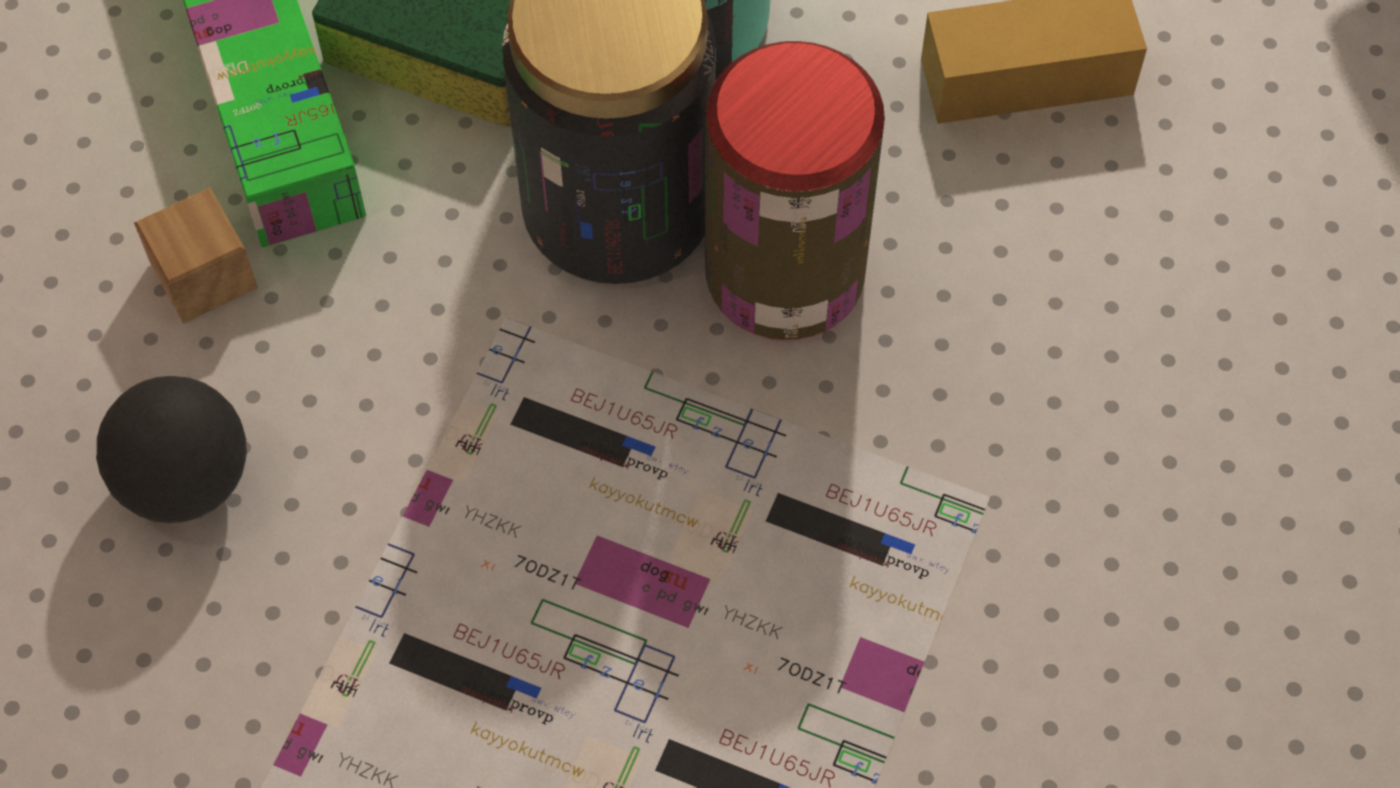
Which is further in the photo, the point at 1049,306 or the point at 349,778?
the point at 1049,306

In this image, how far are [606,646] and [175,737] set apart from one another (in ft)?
0.541

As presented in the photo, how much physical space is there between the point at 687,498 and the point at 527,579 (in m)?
0.071

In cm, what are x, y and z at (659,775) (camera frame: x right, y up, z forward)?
(-1.5, -14.2, 88.4)

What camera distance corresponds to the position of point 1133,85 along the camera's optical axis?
3.338 ft

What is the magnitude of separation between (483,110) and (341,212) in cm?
7.6

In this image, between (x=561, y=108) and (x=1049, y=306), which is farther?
(x=1049, y=306)

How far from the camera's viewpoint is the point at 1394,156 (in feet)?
3.314

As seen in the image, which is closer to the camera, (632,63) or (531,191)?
(632,63)

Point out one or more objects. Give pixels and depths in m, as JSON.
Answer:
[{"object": "block", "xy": [1030, 55], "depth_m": 0.992}, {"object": "jar", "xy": [611, 130], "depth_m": 0.877}]

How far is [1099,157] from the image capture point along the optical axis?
1010mm

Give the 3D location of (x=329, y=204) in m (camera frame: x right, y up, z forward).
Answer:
(-0.152, 0.078, 0.978)

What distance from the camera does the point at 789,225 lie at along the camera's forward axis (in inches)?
34.85

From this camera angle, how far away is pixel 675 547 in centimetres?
92.7

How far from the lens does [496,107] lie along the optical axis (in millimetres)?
1003

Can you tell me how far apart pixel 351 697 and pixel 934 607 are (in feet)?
0.738

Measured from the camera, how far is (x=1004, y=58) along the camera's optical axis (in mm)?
992

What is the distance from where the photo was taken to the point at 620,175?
902mm
